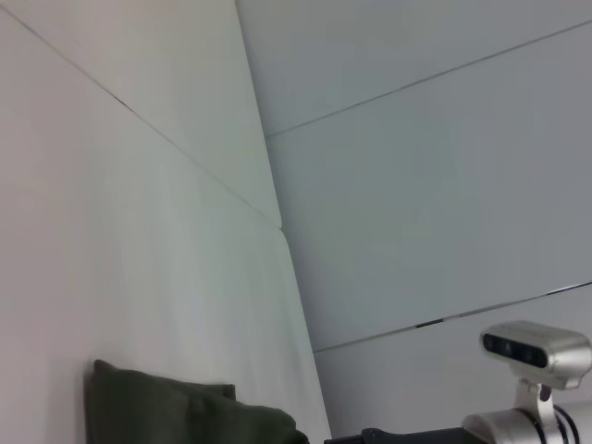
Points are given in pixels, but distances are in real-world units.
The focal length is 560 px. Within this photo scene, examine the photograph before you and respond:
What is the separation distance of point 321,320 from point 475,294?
0.746 feet

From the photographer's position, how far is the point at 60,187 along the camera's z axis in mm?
366

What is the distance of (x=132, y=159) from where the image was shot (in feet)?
1.56

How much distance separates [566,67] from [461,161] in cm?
19.8

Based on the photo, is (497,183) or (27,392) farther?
(497,183)

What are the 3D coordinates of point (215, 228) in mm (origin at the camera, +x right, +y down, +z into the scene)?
(-81, 3, 610)

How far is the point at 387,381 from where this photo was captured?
2.637 feet

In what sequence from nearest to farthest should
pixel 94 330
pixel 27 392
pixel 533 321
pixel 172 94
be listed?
pixel 27 392
pixel 94 330
pixel 172 94
pixel 533 321

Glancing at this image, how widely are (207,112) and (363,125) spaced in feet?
0.98

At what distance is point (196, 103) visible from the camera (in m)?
0.68

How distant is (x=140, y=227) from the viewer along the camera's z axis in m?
0.45

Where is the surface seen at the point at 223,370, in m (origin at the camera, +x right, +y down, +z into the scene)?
(-0.061, 0.134, 0.518)

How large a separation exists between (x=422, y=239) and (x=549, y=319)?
19.8cm

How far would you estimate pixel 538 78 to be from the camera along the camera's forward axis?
828mm

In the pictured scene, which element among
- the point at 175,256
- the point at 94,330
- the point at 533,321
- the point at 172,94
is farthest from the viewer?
the point at 533,321

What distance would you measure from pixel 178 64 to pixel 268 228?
0.888 ft

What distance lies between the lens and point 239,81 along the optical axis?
910mm

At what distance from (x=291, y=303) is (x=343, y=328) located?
0.09 m

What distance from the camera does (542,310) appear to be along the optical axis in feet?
2.49

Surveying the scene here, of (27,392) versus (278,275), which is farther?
(278,275)

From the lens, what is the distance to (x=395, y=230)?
84.9 centimetres

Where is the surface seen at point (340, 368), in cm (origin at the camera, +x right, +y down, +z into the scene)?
(7.5, 21.2, 83.1)

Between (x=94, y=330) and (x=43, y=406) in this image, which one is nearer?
(x=43, y=406)
